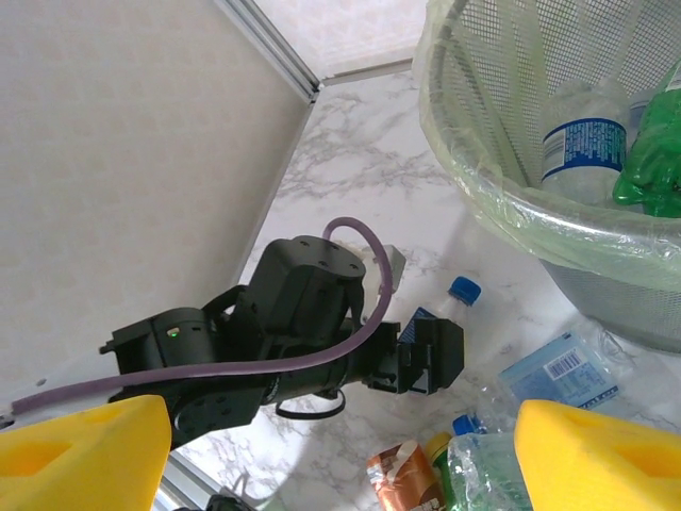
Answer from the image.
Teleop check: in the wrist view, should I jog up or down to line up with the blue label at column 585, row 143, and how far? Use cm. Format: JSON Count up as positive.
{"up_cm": 2.2}

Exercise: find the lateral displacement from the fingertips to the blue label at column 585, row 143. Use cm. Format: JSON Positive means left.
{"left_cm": -17.6}

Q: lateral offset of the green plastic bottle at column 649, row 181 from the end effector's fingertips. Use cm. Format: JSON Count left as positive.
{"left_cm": -19.4}

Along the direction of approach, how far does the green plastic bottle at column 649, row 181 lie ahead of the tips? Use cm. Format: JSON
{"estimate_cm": 19.3}

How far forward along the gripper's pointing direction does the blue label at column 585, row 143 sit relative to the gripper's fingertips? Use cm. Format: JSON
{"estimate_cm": 24.4}

